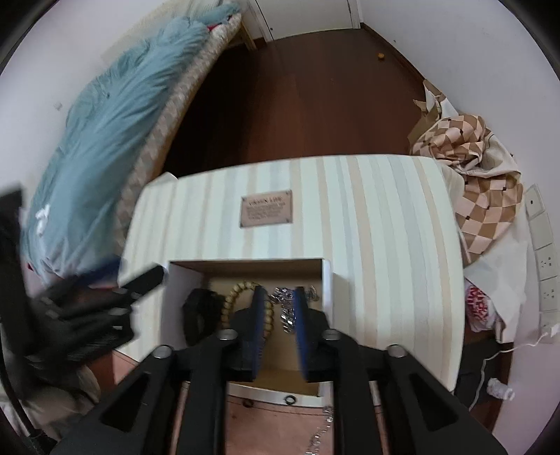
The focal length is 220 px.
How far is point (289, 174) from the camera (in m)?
0.297
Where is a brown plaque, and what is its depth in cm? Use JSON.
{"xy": [263, 209], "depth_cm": 29.2}
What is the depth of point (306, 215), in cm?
27.1
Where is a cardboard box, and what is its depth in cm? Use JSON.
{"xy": [279, 379], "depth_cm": 18.0}
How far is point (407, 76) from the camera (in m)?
0.855
